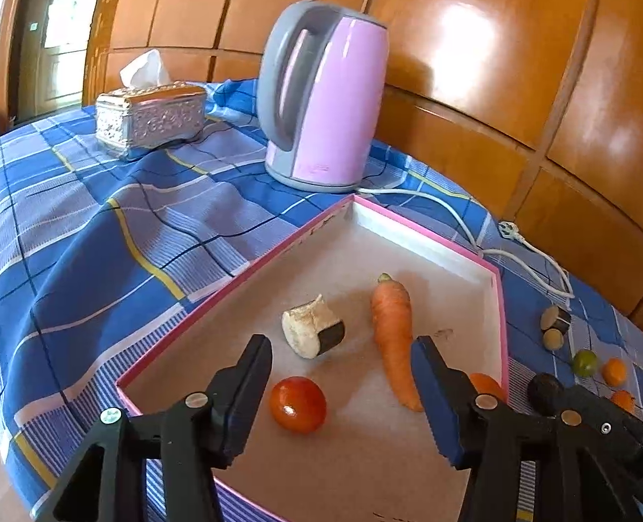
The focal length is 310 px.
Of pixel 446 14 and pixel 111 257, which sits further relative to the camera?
pixel 446 14

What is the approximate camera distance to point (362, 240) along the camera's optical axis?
12.38 inches

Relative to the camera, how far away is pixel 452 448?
62mm

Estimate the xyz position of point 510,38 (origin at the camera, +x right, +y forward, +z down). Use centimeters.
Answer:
(30.5, 32.8, -37.1)

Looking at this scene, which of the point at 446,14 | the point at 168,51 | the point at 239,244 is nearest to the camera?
the point at 239,244

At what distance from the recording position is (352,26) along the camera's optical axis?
26.9 cm

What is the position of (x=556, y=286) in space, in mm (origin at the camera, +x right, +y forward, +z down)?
(350, 356, 39)

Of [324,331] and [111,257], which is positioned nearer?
[324,331]

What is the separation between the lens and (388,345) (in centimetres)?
18.7

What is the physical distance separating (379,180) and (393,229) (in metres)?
0.18

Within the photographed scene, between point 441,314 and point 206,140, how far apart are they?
0.45 meters

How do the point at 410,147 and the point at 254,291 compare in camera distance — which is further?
the point at 410,147

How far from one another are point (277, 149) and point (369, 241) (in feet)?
0.55

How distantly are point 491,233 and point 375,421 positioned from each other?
0.38m

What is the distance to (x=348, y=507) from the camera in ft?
0.37

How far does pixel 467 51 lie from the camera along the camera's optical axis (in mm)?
380

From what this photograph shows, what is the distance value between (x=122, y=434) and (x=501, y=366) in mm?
227

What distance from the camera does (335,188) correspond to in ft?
1.26

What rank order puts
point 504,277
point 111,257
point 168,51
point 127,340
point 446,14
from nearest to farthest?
1. point 127,340
2. point 111,257
3. point 504,277
4. point 446,14
5. point 168,51

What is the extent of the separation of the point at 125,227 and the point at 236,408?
22.4 centimetres

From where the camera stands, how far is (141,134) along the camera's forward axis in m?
0.36

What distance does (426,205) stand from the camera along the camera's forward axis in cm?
44.1

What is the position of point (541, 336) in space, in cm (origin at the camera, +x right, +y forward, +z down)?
(24.6, 26.9, 8.6)
